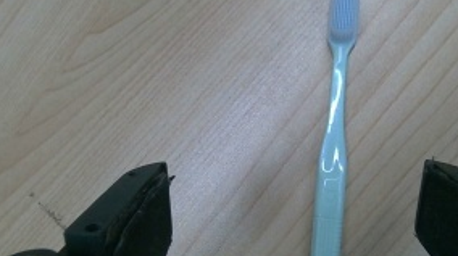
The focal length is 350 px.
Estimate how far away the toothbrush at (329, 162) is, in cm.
15.0
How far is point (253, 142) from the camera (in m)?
0.162
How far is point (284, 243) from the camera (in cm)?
16.0
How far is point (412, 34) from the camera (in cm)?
15.2
